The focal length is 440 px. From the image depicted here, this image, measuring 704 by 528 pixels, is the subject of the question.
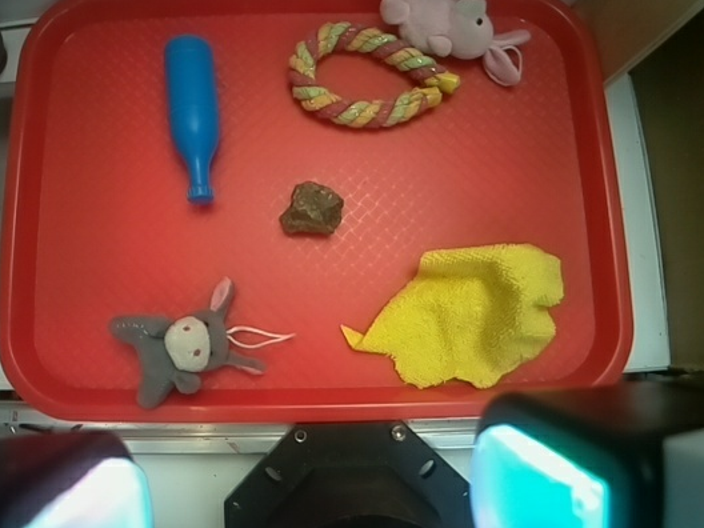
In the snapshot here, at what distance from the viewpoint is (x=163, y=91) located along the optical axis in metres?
0.288

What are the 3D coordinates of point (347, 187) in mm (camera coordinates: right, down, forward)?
(-3, -50, 290)

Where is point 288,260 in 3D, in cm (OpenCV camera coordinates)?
(-4.0, -0.2, 28.2)

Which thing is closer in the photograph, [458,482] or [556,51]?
[458,482]

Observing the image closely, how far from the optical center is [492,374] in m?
0.279

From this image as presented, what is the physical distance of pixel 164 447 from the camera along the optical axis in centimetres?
25.8

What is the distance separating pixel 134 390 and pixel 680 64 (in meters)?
0.409

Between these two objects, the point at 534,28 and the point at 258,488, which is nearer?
the point at 258,488

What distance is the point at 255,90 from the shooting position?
0.961 ft

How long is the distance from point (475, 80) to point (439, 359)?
0.621ft

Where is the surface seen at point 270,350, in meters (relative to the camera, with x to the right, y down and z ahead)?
(-0.052, 0.054, 0.274)

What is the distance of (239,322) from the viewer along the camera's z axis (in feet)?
0.900

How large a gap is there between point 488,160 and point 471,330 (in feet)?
0.373

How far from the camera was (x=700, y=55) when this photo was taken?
26.4cm

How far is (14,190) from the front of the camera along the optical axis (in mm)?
260

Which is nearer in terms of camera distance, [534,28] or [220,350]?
[220,350]

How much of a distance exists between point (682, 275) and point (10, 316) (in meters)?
0.440

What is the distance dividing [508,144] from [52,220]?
30.9 cm

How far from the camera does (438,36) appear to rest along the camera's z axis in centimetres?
29.3

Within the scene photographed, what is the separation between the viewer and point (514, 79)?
0.998 feet

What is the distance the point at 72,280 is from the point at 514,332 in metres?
0.280
